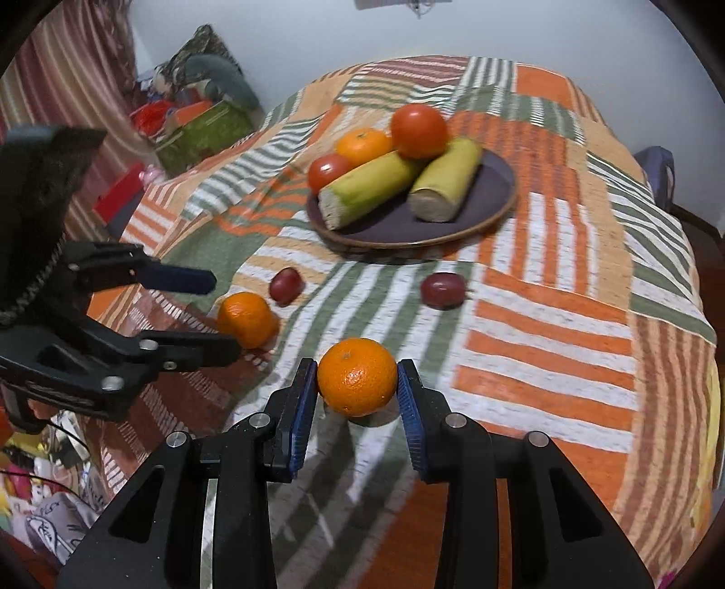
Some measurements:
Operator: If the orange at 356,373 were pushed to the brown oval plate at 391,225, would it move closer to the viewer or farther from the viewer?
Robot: farther
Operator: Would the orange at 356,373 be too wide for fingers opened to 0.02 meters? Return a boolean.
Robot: true
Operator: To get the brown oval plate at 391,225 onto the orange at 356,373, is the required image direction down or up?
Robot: down
